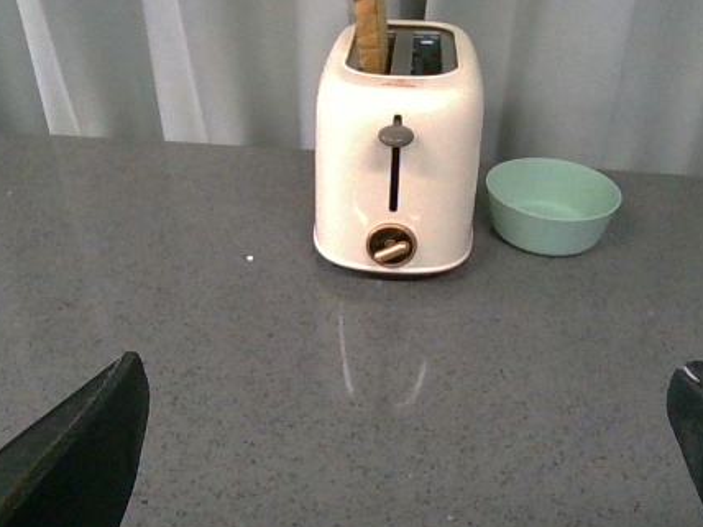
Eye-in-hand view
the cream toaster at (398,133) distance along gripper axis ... 13.8in
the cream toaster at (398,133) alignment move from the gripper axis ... 1.1in right, 3.6in down
